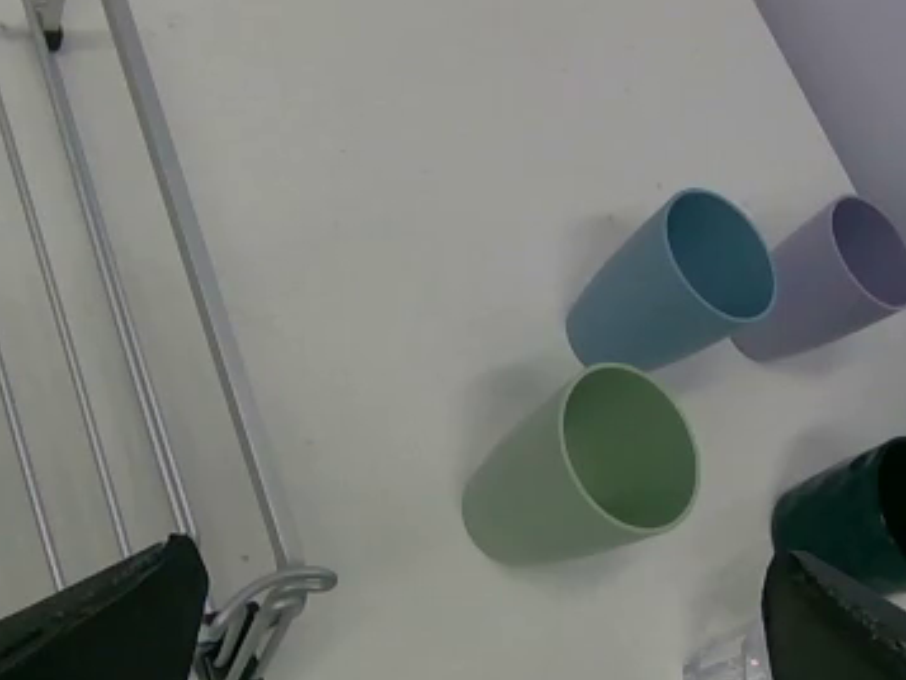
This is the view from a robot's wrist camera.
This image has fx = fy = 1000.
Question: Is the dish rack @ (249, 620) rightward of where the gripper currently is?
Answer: no

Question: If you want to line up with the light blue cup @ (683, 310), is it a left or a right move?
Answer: right

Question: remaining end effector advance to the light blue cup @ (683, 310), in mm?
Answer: 293mm

